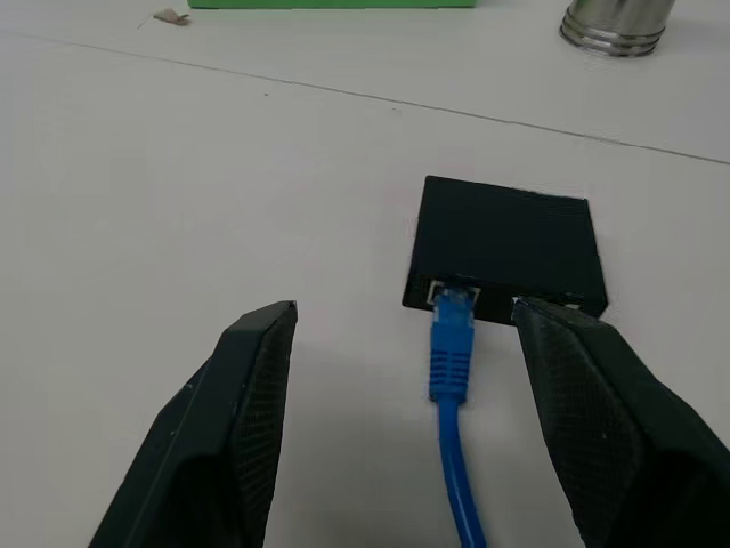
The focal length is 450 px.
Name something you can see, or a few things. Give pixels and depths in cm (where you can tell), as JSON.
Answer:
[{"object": "blue Ethernet cable", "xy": [455, 377]}, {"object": "small black box", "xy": [507, 242], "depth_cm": 14.0}]

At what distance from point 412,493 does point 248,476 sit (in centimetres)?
5.4

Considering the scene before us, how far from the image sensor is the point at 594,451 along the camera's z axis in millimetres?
67

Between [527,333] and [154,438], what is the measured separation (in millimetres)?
77

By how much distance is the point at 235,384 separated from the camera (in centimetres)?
6.6

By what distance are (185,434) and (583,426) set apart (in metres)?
0.06

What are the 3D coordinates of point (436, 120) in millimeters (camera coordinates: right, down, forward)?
(38, -75, 220)

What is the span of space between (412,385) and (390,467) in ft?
0.08

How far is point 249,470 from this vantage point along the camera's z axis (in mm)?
65

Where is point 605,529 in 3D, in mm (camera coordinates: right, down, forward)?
(36, 37, 65)

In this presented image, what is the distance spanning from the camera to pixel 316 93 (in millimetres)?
233

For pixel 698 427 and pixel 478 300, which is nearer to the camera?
pixel 698 427

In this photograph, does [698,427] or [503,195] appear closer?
[698,427]

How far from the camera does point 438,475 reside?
0.11 m

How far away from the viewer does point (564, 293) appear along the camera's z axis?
12.7 centimetres

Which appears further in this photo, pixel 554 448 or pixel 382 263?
pixel 382 263

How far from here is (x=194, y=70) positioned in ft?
0.80

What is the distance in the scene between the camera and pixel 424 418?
11.8 cm
